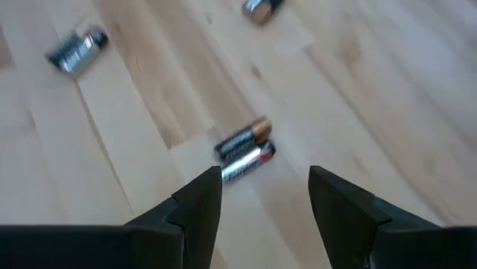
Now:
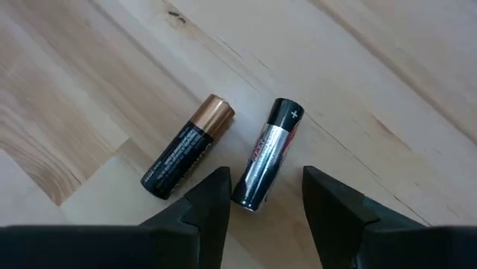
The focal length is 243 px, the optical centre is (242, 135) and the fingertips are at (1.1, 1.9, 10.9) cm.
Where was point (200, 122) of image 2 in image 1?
[253, 127]
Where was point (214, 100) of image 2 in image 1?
[264, 116]
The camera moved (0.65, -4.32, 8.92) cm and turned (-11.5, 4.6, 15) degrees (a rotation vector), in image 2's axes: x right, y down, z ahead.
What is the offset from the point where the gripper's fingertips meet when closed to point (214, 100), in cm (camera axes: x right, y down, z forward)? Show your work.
In image 1: (264, 116)
Lens distortion: small
Corrected for the turn = (264, 116) rotated by (11.5, -4.6, -15) degrees = (233, 63)
Parallax in y = 63 - 100 = -37 px
Pixels from centre = 63 - 135 = -72 px
Depth = (focal length × move down - pixels from centre × move ahead) / parallax = (243 × (-4.32) - (-72) × 8.92) / (-37) = (-1049.76 - (-642.24)) / (-37) = -407.52 / (-37) = 11.0 cm
Right of the camera = (x - centre x) × depth / focal length = (214 - 242) × 11.0 / 243 = -1.3 cm
Down from the camera = (y - centre y) × depth / focal length = (100 - 135) × 11.0 / 243 = -1.6 cm
Offset = (right, down, depth) - fingertips = (-1.3, -1.6, 11.0) - (1.1, 1.9, 10.9) = (-2.4, -3.5, 0.1) cm
If I closed now, would that point be between the fingertips? no
